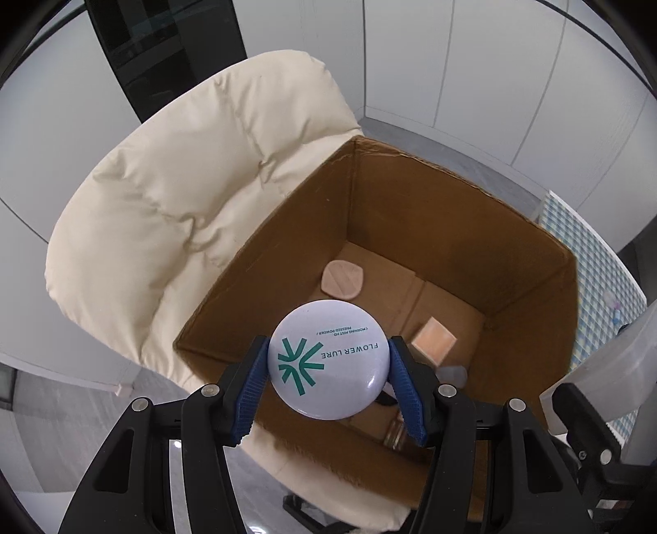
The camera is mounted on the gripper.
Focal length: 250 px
Between the round white powder compact at (329, 361) and the open cardboard box at (411, 197), which is nearer the lens?
a: the open cardboard box b: the round white powder compact
b: the round white powder compact
Between the orange-topped block at (433, 341) and the cream padded armchair at (185, 205), which is nearer the lens?
a: the cream padded armchair b: the orange-topped block
a: the cream padded armchair
Between the surface at (397, 99) and the surface at (204, 371), which is nearer the lens?
a: the surface at (204, 371) b: the surface at (397, 99)
a: the surface at (204, 371)
Between the surface at (159, 302) and the surface at (342, 353), which is nearer the lens?
a: the surface at (159, 302) b: the surface at (342, 353)
b: the surface at (342, 353)
